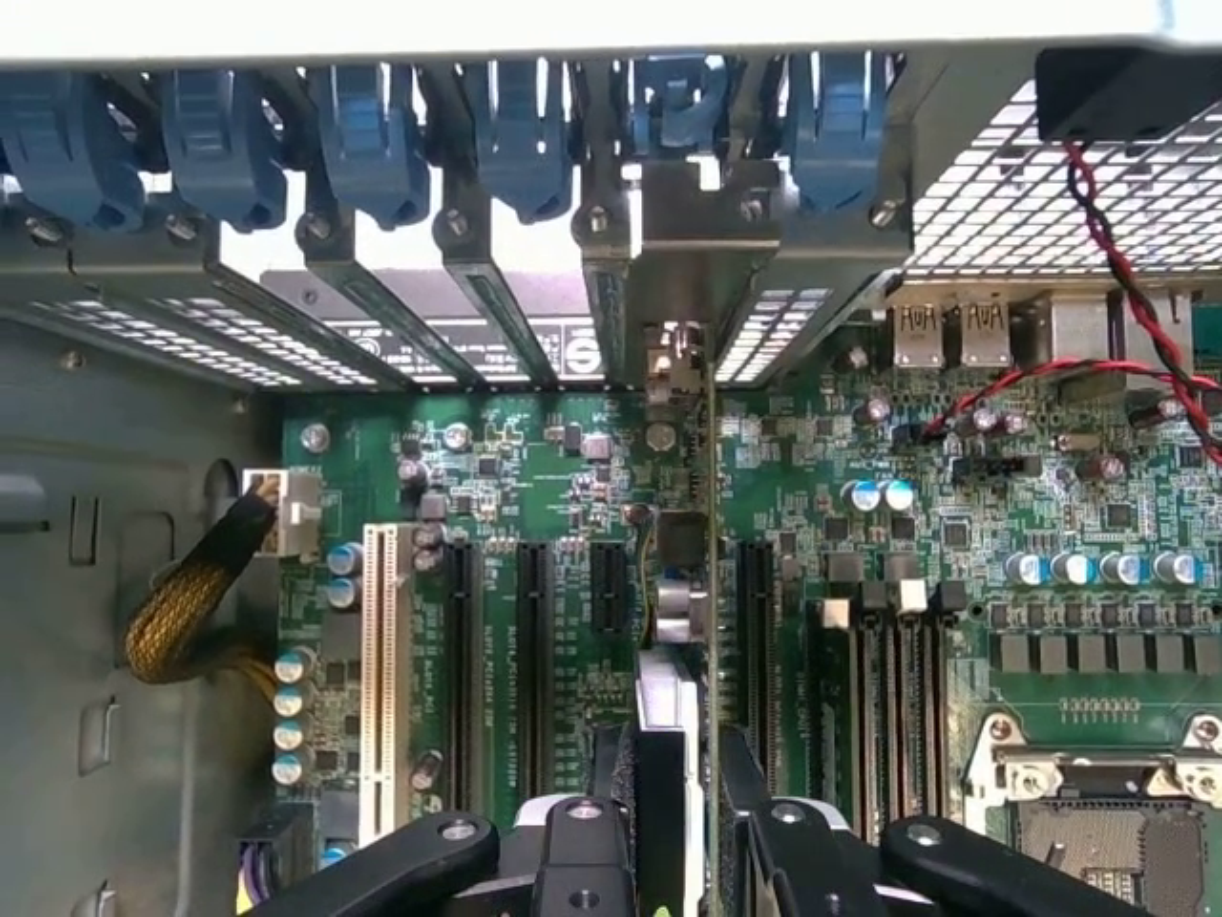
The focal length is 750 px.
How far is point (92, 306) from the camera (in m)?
0.125
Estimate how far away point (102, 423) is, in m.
0.156
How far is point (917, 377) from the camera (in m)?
0.213
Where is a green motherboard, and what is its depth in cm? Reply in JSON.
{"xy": [573, 480], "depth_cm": 21.7}
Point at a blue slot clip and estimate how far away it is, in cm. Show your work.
Pixel: (371, 146)
Edges: (326, 154), (418, 137)
Apparent span = sqrt((418 - 326)**2 + (154 - 137)**2) = 94 px
Actual span ~ 1.2 cm
Distance = focal length * actual span / apparent span = 750 * 1.2 / 94 = 9.6 cm
